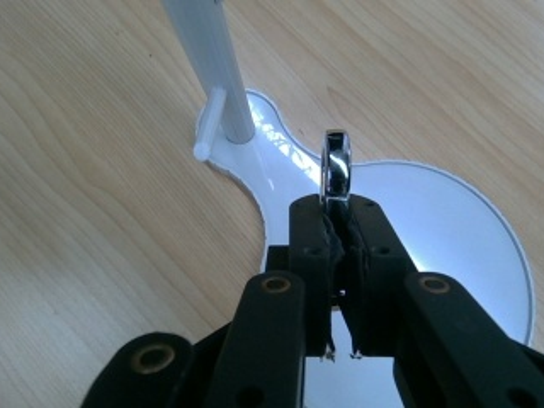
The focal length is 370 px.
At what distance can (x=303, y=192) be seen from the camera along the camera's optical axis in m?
0.238

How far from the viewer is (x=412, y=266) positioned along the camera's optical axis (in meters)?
0.076

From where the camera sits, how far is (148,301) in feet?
0.804

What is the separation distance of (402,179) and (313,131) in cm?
6.9

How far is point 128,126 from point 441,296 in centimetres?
25.4

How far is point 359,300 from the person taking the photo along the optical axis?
7.9 cm

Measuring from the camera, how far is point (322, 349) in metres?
0.077

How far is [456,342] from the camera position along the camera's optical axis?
0.175 feet

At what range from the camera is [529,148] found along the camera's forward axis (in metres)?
0.243

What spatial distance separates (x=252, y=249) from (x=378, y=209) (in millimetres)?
153

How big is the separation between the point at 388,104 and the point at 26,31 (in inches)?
10.86

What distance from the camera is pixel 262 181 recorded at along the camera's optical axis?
0.791 feet

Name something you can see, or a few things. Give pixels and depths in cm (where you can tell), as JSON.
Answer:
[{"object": "post", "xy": [225, 84], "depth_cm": 17.4}, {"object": "shiny silver ring", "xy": [335, 167]}, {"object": "peg", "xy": [208, 128], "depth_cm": 15.1}]

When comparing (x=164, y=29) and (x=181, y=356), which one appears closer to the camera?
(x=181, y=356)

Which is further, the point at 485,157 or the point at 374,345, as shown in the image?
the point at 485,157

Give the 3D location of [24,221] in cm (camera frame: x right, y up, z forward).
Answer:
(-16.7, -1.2, 26.2)

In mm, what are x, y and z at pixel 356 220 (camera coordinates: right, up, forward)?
(21, -4, 92)

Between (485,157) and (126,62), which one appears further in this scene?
(126,62)
